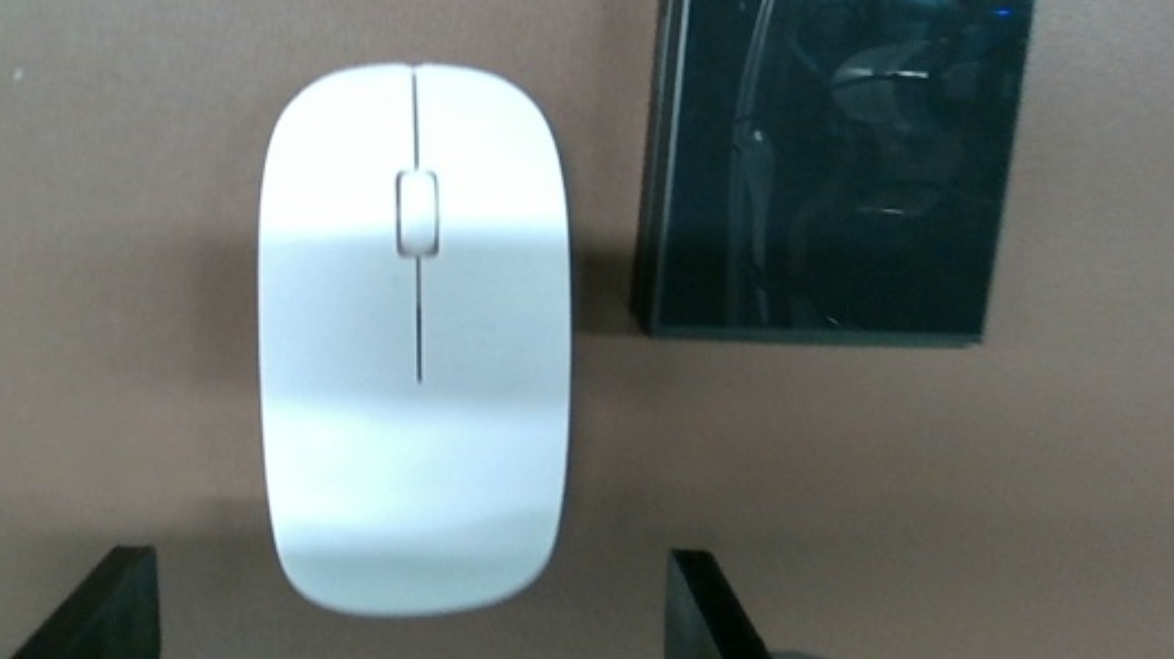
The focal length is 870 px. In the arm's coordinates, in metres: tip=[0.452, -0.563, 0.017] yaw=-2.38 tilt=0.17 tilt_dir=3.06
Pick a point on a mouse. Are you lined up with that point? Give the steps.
Mouse: at (413, 339)
Going straight down, the gripper lands at: (413, 569)
Error right in the image ≈ 0.001 m
Error up in the image ≈ 0.046 m
Image right, in the arm's axes = (cos(yaw), sin(yaw)) = (cos(-2.38), sin(-2.38)) = (-0.724, -0.690)
Image up, in the arm's axes = (-sin(yaw), cos(yaw)) = (0.690, -0.724)
Move = error right × image right + error up × image up = 0.001 × (-0.724, -0.690) + 0.046 × (0.690, -0.724) = (0.031, -0.034) m
New position = tip + move = (0.452, -0.563) + (0.031, -0.034) = (0.483, -0.597) m
Distance to move = √(0.031² + (-0.034)²) = 0.046 m
Lined up (within 0.02 m)? 0.046 ≥ 0.02, so no
